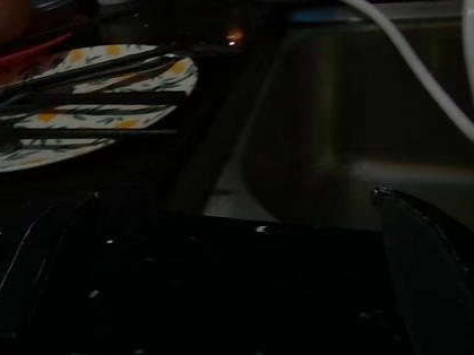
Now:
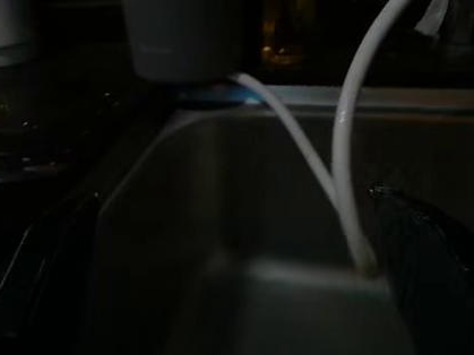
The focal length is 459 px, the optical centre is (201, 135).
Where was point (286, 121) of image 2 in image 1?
[391, 32]
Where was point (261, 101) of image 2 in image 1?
[365, 17]
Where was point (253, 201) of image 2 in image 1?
[358, 107]
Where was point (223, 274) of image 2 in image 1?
[329, 174]
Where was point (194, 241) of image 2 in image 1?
[307, 142]
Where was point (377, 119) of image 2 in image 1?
hidden
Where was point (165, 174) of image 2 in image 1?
[291, 77]
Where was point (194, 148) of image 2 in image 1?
[309, 58]
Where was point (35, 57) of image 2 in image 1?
out of view
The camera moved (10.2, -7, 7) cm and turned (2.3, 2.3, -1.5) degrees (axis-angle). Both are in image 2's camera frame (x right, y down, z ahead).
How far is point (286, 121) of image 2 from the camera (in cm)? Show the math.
In image 1: (391, 32)
Lens distortion: small
Corrected for the turn = (391, 32) rotated by (-2.3, -2.3, 1.5) degrees = (371, 57)
Parallax in x = 371 - 286 = 85 px
Pixels from centre = 371 - 201 = 170 px
Depth = (focal length * move right - pixels from centre * move ahead) / parallax = (459 * 10.2 - 170 * 7) / 85 = (4681.8 - 1190) / 85 = 3491.8 / 85 = 41.1 cm
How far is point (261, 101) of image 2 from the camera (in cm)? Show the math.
In image 1: (365, 17)
Lens distortion: small
Corrected for the turn = (365, 17) rotated by (-2.3, -2.3, 1.5) degrees = (346, 42)
Parallax in x = 346 - 261 = 85 px
Pixels from centre = 346 - 201 = 145 px
Depth = (focal length * move right - pixels from centre * move ahead) / parallax = (459 * 10.2 - 145 * 7) / 85 = (4681.8 - 1015) / 85 = 3666.8 / 85 = 43.1 cm
